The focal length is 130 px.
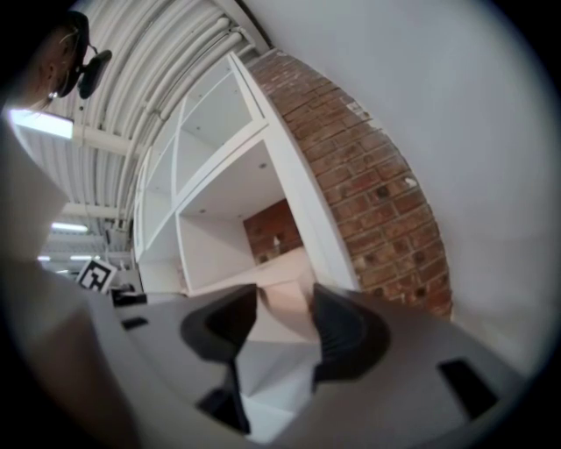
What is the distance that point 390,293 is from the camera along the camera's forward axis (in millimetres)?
317

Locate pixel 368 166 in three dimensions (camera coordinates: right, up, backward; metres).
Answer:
(0.285, 0.184, -0.377)

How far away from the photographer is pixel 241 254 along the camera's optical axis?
0.397 m

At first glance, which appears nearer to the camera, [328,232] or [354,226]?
[328,232]

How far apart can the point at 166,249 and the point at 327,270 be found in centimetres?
72.5

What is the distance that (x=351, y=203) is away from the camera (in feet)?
1.297

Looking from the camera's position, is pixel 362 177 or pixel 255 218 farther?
pixel 255 218

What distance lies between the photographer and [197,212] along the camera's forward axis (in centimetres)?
28.6

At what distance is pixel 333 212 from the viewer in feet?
1.370

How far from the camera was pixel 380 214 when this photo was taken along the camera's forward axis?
35.5cm

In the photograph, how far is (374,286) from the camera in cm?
34.2

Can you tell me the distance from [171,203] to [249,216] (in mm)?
544

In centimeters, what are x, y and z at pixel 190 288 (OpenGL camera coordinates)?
(-18.9, -13.6, -22.2)

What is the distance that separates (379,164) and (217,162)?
1.530 feet

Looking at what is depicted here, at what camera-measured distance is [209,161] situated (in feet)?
0.695

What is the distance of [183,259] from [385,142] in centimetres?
67.7

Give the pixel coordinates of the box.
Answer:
(286, 303)
